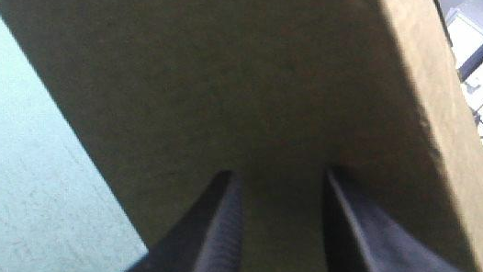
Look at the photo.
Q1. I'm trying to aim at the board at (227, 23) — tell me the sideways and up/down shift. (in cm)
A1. Approximately 1.4cm left and 4.7cm up.

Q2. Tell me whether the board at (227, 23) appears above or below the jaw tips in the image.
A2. In the image, the board at (227, 23) is above the jaw tips.

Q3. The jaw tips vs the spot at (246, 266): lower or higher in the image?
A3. In the image, the jaw tips appear higher than the spot at (246, 266).

